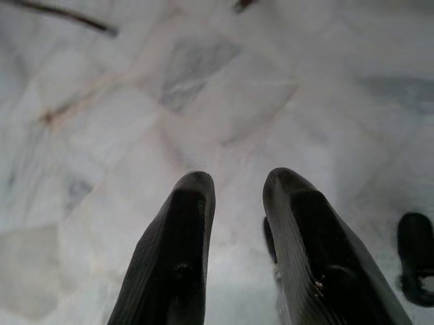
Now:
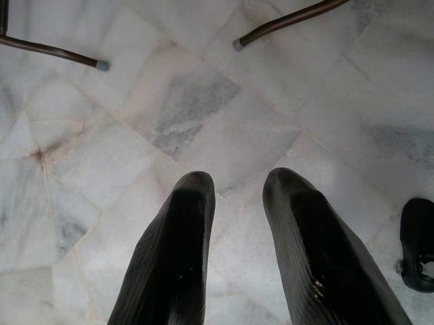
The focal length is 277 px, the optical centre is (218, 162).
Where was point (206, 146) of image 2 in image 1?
[208, 102]
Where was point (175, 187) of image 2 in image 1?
on the gripper
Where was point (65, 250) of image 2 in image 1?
[71, 208]
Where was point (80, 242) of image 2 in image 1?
[86, 199]
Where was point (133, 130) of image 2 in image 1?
[139, 90]
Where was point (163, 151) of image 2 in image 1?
[168, 109]
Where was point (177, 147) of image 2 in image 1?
[181, 105]
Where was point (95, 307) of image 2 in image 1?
[99, 262]
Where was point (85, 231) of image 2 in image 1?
[91, 189]
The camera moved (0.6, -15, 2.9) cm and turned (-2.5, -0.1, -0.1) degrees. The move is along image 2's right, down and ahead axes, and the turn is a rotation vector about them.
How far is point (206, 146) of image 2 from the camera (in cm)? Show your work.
Same point in image 1: (208, 102)
Lens distortion: small
With the camera's turn undone = (208, 102) rotated by (2.5, 0.1, 0.1) degrees = (208, 89)
Disparity in y = 89 - 146 = -57 px
Pixels from centre = 89 - 162 = -73 px
Depth = (focal length · move down - pixels from centre · move ahead) / disparity = (277 · (-15) - (-73) · 2.9) / (-57) = (-4155 - (-211.7)) / (-57) = -3943.3 / (-57) = 69.2 cm
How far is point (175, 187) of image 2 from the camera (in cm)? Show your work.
Same point in image 1: it moves with the camera, so can't triangulate
Estimated depth ≈ 8.5 cm
